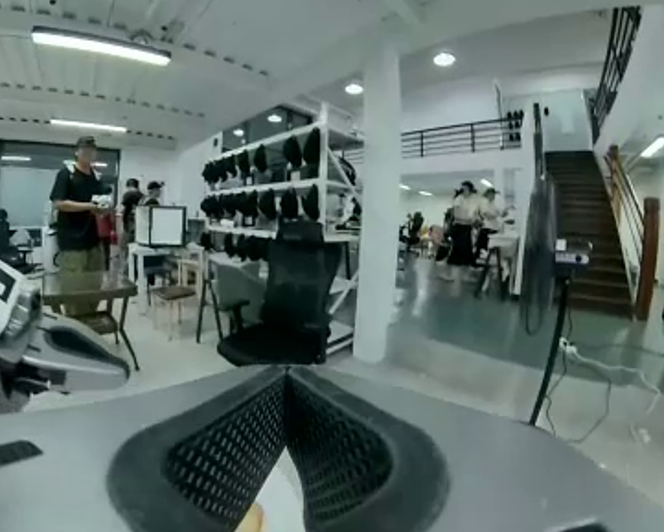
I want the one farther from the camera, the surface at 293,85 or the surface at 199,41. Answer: That would be the surface at 293,85.
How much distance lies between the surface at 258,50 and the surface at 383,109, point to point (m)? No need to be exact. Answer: My estimate is 1.6 m.
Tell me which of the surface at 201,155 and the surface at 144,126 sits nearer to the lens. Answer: The surface at 144,126 is closer.
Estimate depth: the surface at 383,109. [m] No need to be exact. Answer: Somewhere near 2.1 m.
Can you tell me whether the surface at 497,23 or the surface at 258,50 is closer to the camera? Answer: It's the surface at 497,23.
